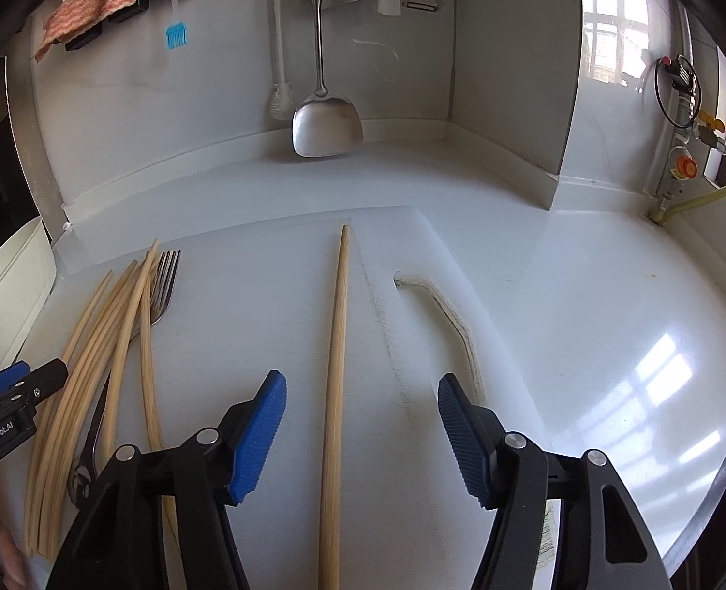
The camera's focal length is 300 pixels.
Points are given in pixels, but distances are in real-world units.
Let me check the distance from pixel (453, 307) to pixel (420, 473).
Roughly 3.7 inches in a straight line.
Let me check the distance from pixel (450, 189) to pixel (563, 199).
Roughly 5.5 inches in a straight line.
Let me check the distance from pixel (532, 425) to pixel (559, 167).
Roughly 11.6 inches in a straight line.
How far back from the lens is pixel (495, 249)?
I'd say 8.7 inches.
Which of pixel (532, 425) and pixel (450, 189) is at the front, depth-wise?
It looks like pixel (532, 425) is nearer.
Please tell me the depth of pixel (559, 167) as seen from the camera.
Depth: 10.3 inches.
